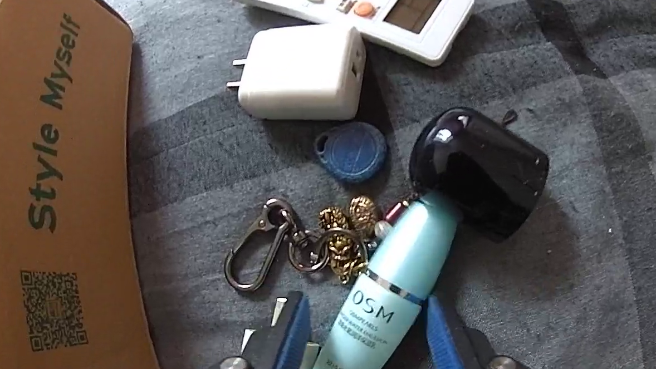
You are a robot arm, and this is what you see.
Q: If the box drawn around the white charger near column 302, row 77 is expanded until it covers the grey checked bedcover near column 597, row 104 too, which vertical edge of the box stays where it was, the right or left one?
A: Left.
Q: To stop the grey checked bedcover near column 597, row 104 from being pushed sideways into the blue key fob near column 352, row 155, which side of the grey checked bedcover near column 597, row 104 should a stopper go on, left or right, as the camera sees it?
A: Left.
Q: Which of the black domed cap near column 480, row 177 or the blue key fob near column 352, row 155 could be slid left, as the camera sees it, without getting any closer to the other?
A: The blue key fob.
Q: Would pushing the teal bottle near column 380, row 316 to the left, as seen from the camera, move it toward the black domed cap near column 480, row 177?
A: No.
